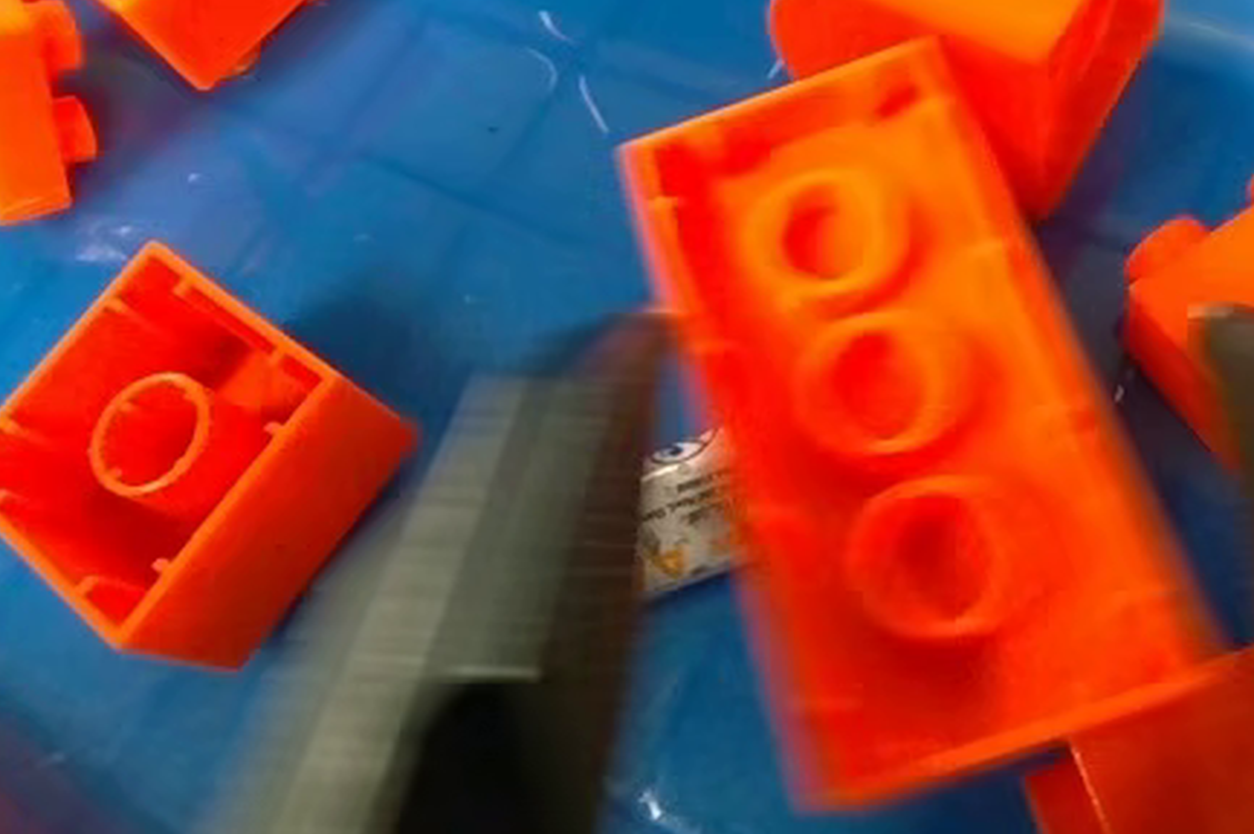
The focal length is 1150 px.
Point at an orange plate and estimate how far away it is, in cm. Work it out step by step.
Location: (965, 571)
Opposite edges: (782, 91), (1023, 752)
Span in pixels = √((1023 - 782)² + (752 - 91)²) = 704 px
Actual span ≈ 5.9 cm
Depth = focal length × actual span / span in pixels = 1150 × 5.9 / 704 = 9.6 cm
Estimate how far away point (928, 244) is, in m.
0.103
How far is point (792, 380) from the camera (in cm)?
9.7
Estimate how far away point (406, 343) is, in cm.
14.5
